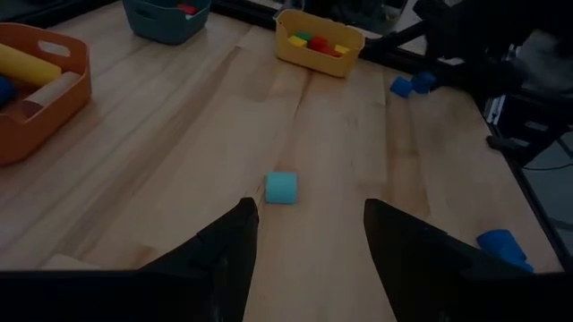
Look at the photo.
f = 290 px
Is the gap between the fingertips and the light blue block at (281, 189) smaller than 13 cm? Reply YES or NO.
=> NO.
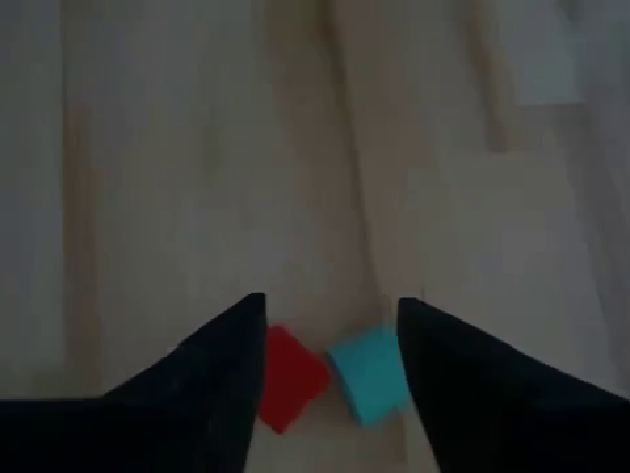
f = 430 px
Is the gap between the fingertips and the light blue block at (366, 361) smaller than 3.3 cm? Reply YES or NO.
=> NO.
